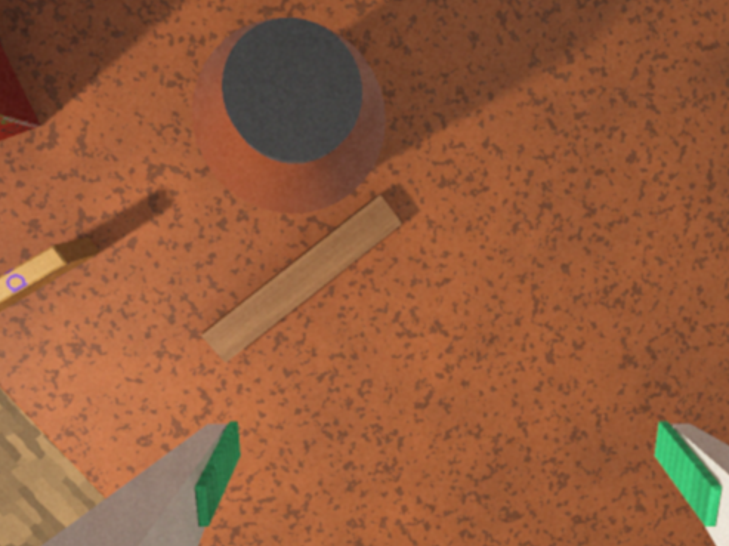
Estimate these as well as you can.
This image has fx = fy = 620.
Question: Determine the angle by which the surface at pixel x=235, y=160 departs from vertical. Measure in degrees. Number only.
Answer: 25

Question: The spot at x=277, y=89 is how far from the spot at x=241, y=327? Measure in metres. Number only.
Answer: 0.174

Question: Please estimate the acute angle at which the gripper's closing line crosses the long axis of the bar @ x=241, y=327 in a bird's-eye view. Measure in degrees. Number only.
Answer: 37

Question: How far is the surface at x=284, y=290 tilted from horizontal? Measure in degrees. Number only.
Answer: 0

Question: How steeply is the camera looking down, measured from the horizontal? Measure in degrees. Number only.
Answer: 80

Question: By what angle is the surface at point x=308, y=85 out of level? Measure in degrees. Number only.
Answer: 0

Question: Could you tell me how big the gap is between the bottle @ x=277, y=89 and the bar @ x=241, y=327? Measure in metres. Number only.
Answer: 0.015

